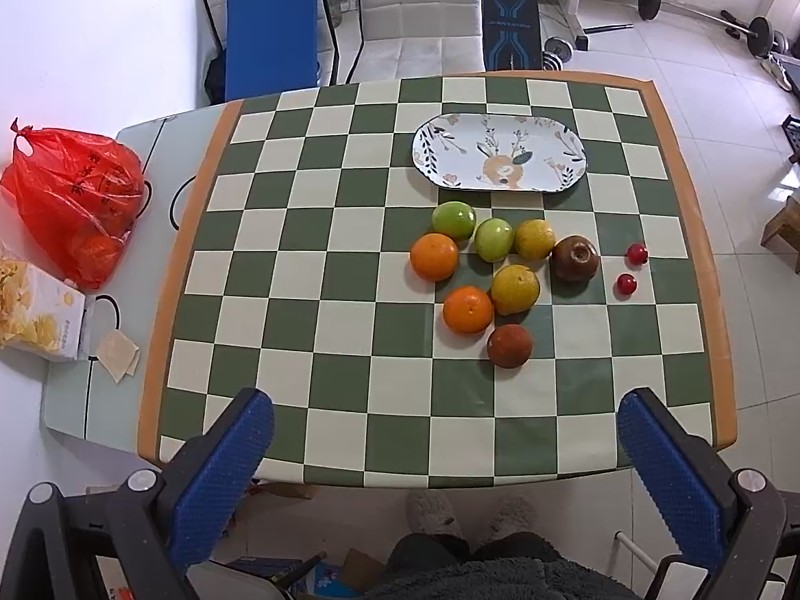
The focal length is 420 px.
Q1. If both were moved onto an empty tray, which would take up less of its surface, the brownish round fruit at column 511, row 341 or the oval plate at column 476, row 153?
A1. the brownish round fruit

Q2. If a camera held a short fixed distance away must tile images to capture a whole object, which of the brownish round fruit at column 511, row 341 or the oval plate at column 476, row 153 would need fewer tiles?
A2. the brownish round fruit

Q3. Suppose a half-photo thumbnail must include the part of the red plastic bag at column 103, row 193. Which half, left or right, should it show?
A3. left

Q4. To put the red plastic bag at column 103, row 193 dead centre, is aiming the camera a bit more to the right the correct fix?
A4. no

